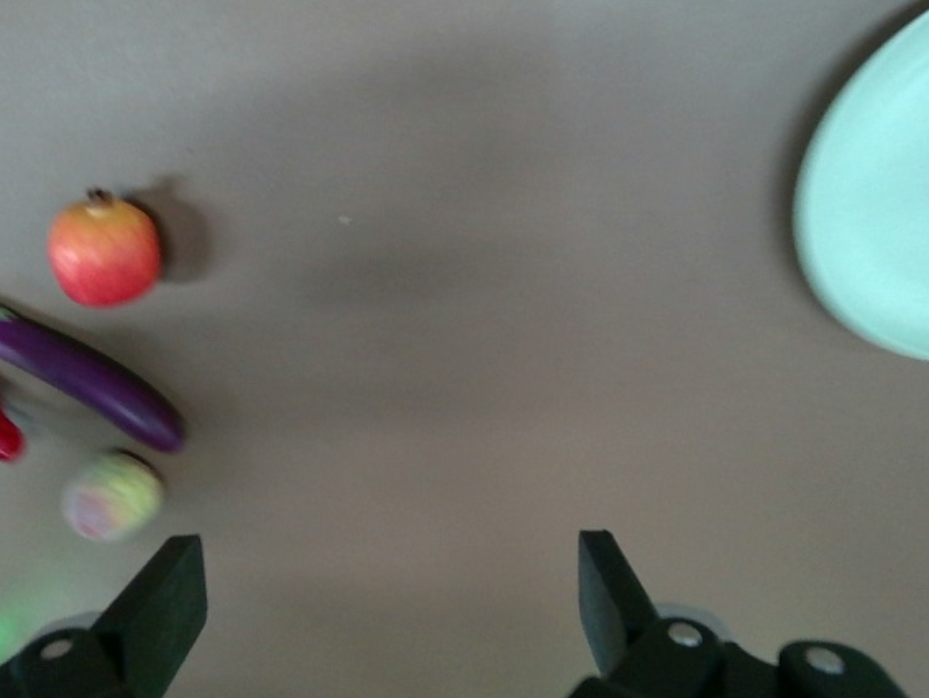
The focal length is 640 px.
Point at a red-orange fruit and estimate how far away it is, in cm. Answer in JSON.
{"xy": [105, 248], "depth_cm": 43.7}
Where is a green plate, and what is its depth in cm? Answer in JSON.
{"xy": [890, 194], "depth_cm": 36.4}
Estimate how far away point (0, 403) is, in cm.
60.6
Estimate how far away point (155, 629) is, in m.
0.12
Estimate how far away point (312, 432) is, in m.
0.54
